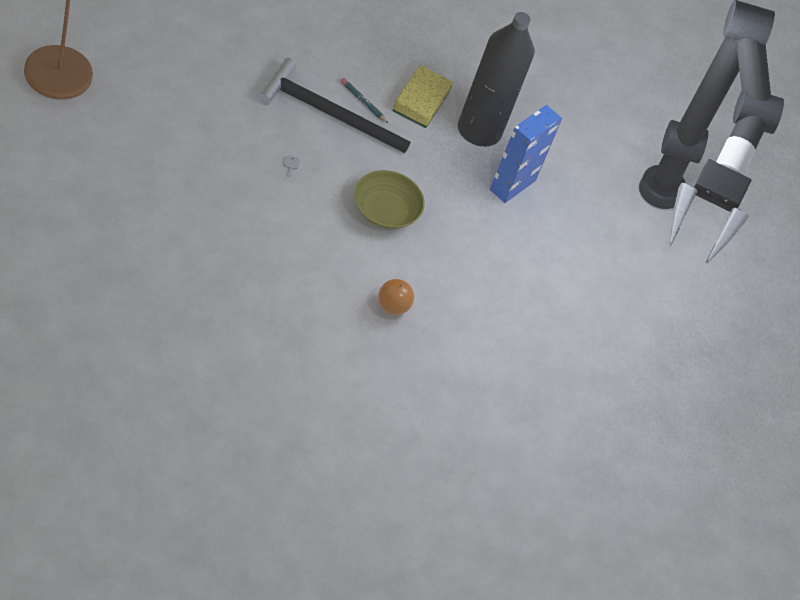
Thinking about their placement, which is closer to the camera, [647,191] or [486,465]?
[486,465]

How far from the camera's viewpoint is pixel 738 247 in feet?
14.823

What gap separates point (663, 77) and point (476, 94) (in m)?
0.487

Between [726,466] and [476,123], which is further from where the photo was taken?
[476,123]

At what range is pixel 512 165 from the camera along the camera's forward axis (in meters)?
4.381

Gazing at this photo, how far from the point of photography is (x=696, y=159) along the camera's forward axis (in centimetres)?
442.1

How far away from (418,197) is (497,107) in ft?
0.752

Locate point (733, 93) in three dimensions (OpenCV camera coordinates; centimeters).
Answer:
(66.0, -40.9, 475.4)

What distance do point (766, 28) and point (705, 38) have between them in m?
0.737

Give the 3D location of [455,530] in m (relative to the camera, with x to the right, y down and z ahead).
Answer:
(0.093, 0.384, 4.008)

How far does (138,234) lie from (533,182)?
2.517 ft

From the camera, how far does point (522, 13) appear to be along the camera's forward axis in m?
4.313

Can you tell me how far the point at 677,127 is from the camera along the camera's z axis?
173.53 inches

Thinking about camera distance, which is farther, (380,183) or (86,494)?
(380,183)

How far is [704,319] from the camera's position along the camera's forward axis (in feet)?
14.423

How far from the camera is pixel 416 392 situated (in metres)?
4.157

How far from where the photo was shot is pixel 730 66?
419.0cm
